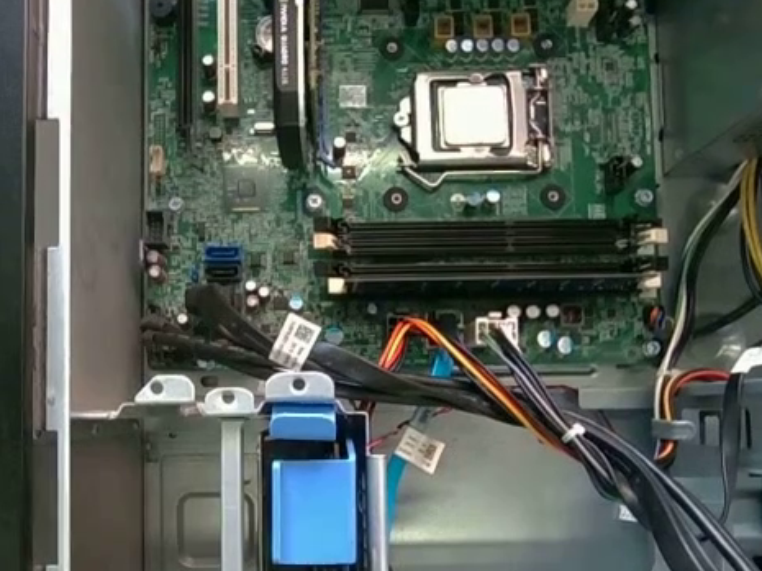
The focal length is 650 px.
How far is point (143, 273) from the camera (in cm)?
30.2
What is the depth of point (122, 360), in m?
0.260
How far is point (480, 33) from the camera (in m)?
0.307
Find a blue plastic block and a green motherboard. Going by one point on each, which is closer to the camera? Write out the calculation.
Blue plastic block: pixel (294, 422), depth ≈ 15.9 cm
Green motherboard: pixel (223, 192), depth ≈ 30.8 cm
Comparison: 15.9 < 30.8
Answer: blue plastic block
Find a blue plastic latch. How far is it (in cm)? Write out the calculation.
Location: (315, 489)
Edges: (314, 460), (314, 563)
Apparent size = 563 - 460 = 103 px
Actual size ≈ 2.6 cm
Depth = focal length · actual size / apparent size = 650 · 2.6 / 103 = 16.4 cm
